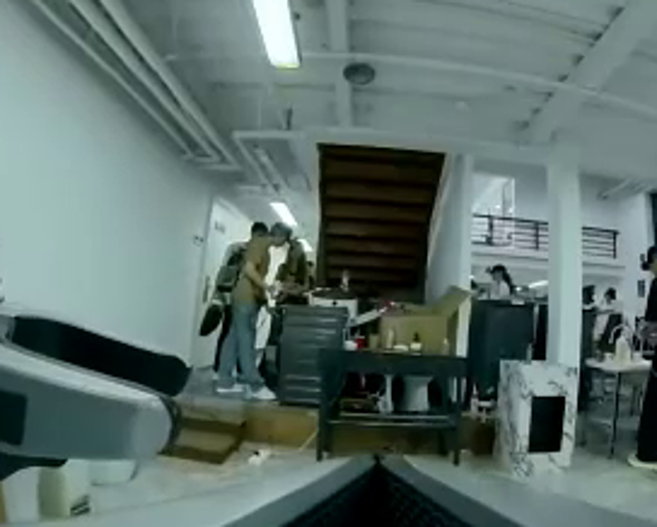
depth reading for the surface at (112, 281): 266 centimeters
the surface at (97, 298)-the surface at (254, 124) closer to camera: the surface at (97, 298)
nearer item, the surface at (344, 170) vs the surface at (303, 134): the surface at (303, 134)
camera-to-surface at (211, 409) distance: 273 centimeters
